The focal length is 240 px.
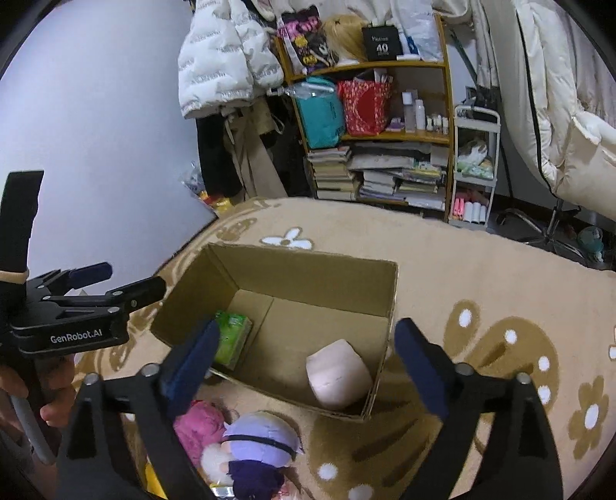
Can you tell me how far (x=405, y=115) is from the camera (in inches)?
31.91

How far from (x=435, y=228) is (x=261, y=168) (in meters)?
0.930

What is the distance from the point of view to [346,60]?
2.411ft

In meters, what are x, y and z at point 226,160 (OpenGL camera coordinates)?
(-0.385, 0.449, -1.025)

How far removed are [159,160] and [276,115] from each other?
0.643m

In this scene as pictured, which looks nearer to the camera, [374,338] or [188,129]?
[374,338]

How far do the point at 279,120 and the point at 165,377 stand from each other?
4.079 ft

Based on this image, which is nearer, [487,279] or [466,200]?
[487,279]

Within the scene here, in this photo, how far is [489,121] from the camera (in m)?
0.566

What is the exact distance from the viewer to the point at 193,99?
0.650m

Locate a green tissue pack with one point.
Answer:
[231, 339]

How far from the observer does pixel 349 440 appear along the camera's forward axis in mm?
192

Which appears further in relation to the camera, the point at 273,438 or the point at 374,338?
the point at 374,338

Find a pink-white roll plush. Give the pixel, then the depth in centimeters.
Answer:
[339,378], 18.2 centimeters

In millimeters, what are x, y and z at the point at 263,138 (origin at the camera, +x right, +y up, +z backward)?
(-212, 571, -1049)

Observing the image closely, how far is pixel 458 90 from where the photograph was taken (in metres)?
0.719

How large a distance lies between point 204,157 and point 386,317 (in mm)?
1069

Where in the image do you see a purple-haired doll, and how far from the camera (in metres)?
(258, 450), 0.159 metres

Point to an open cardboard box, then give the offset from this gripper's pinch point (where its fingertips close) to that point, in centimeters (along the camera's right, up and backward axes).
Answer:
(308,265), offset (0.0, 2.6, -12.7)

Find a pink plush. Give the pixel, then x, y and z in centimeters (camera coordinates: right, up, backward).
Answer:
(200, 427), at (-11.7, -18.9, -19.0)

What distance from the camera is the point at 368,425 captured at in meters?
0.200

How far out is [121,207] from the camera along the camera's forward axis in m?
0.883
